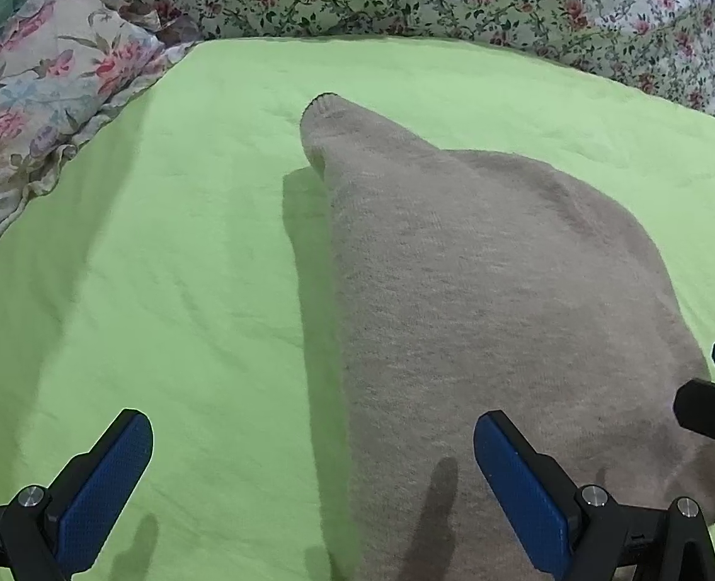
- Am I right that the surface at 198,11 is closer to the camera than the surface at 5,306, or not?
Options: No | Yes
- No
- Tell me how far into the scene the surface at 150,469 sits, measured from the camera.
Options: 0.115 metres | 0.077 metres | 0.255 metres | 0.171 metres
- 0.171 metres
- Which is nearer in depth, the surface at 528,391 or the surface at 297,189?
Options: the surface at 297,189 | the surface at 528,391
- the surface at 528,391
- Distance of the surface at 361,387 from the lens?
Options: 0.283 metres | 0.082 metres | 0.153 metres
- 0.153 metres
